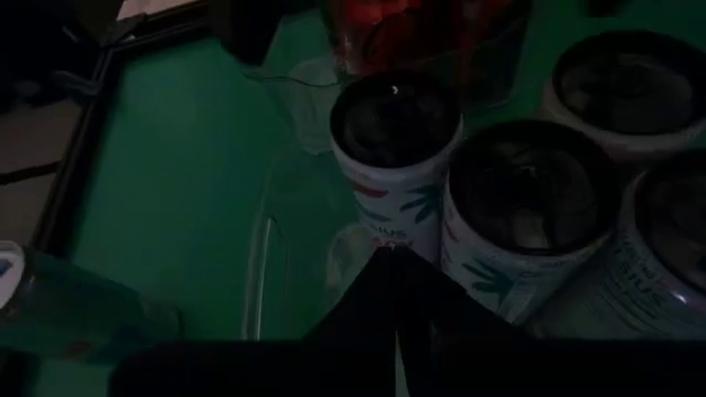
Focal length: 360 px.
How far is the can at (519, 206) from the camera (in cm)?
12.2
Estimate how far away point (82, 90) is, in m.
0.453
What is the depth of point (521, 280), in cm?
12.6
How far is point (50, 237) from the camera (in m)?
0.357
